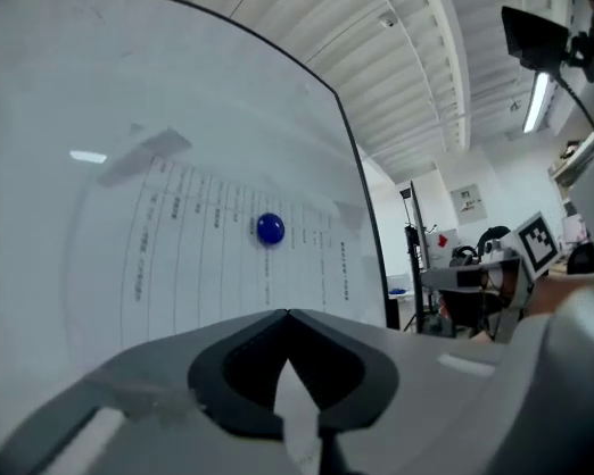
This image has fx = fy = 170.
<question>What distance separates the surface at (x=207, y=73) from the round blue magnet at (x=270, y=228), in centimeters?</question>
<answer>Roughly 20 centimeters.</answer>
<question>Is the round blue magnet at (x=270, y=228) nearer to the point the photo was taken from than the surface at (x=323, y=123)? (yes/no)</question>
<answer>Yes.</answer>
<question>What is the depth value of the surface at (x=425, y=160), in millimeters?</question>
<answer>Roughly 2497 millimeters.</answer>
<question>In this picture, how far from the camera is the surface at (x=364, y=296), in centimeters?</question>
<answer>Roughly 24 centimeters.</answer>
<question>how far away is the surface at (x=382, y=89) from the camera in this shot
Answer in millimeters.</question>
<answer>Roughly 1341 millimeters.</answer>
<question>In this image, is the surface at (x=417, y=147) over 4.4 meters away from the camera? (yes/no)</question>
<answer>No.</answer>
